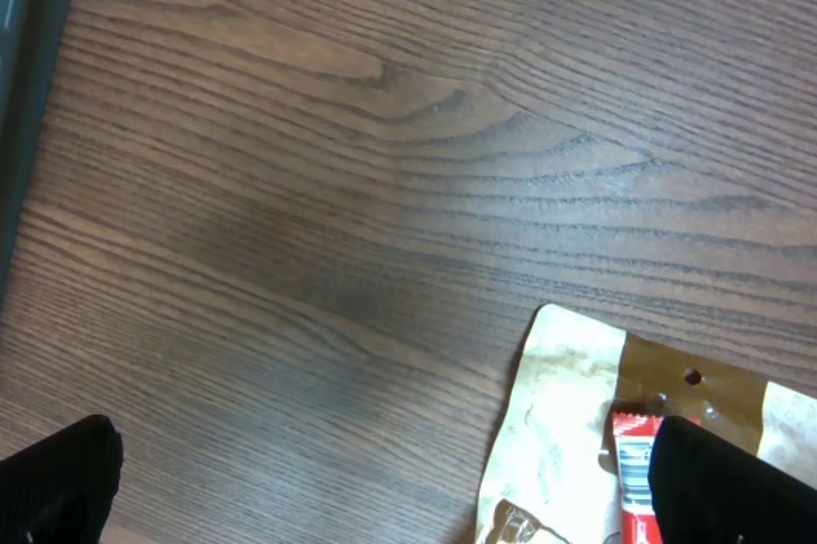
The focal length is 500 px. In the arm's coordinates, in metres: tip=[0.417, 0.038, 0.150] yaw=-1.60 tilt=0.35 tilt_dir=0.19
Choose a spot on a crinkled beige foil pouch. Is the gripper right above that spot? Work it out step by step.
Crinkled beige foil pouch: at (594, 369)
Going straight down, the gripper lands at: (402, 300)
Gap right in the picture ≈ 0.095 m
Gap up in the picture ≈ -0.031 m
Picture right, in the arm's axes = (cos(yaw), sin(yaw)) = (cos(-1.60), sin(-1.60)) = (-0.029, -1.000)
Picture up, in the arm's axes = (-sin(yaw), cos(yaw)) = (1.000, -0.029)
Move = gap right × picture right + gap up × picture up = 0.095 × (-0.029, -1.000) + (-0.031) × (1.000, -0.029) = (-0.034, -0.094) m
Goal = tip + move = (0.417, 0.038) + (-0.034, -0.094) = (0.383, -0.056) m
Length of the move = √((-0.034)² + (-0.094)²) = 0.100 m
Lined up (within 0.02 m)? 0.100 ≥ 0.02, so no
